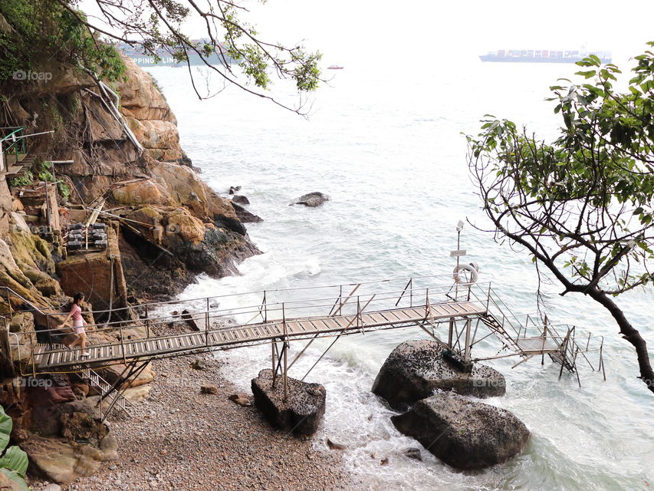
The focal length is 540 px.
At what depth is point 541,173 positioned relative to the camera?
23.9 ft

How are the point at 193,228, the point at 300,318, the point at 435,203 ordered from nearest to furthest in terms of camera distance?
the point at 300,318 < the point at 193,228 < the point at 435,203

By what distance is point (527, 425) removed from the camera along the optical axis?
16.1 metres

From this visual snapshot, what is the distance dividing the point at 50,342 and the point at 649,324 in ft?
74.8

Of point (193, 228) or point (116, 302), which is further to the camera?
point (193, 228)

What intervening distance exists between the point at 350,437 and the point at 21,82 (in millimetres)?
17346

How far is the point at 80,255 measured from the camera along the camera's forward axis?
16822mm

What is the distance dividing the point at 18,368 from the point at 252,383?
5.94 m

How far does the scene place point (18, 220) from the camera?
15.7 meters

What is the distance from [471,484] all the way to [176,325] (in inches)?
428

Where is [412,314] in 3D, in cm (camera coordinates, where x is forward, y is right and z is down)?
(1582, 250, 202)

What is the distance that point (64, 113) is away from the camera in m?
22.9

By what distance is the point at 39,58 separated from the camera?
786 inches

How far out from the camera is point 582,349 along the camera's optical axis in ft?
68.5

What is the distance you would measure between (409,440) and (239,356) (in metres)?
6.59

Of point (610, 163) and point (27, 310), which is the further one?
point (27, 310)

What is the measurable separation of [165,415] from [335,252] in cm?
1805

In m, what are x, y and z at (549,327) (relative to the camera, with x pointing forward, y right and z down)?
(21.87, 8.93, 3.28)

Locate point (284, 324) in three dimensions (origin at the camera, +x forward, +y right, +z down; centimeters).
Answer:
(1430, -113, 207)

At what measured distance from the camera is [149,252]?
22.4m

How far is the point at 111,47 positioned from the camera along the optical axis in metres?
21.0

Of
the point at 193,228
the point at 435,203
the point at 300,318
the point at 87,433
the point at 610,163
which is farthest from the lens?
the point at 435,203

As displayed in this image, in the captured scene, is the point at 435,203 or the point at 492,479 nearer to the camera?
the point at 492,479
